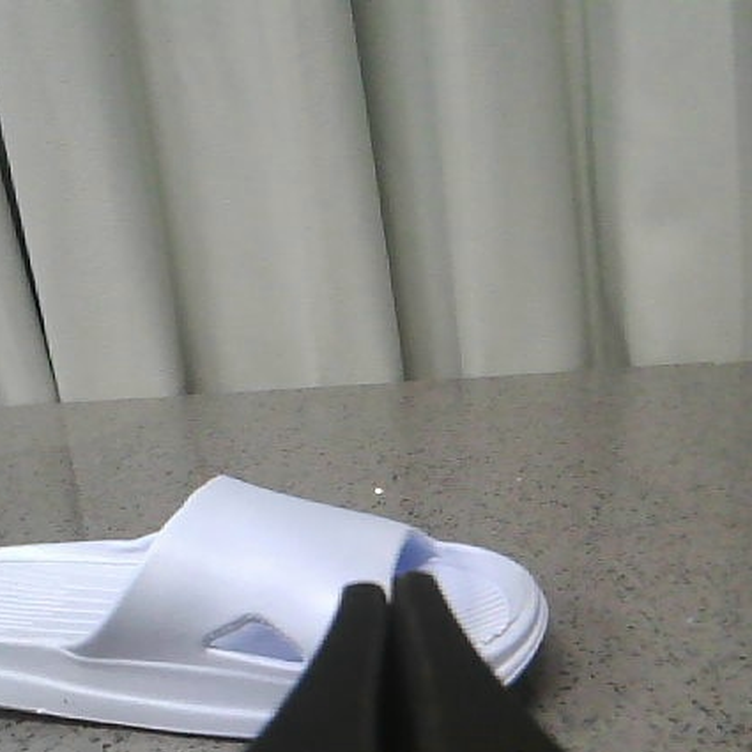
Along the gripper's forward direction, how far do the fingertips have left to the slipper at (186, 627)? Moving straight along its axis, the tool tip reaches the level of the slipper at (186, 627) after 5.0 in.
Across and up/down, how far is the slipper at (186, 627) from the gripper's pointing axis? The alignment correction needed for the slipper at (186, 627) in the gripper's frame is 2.4 in to the left and 3.4 in down.
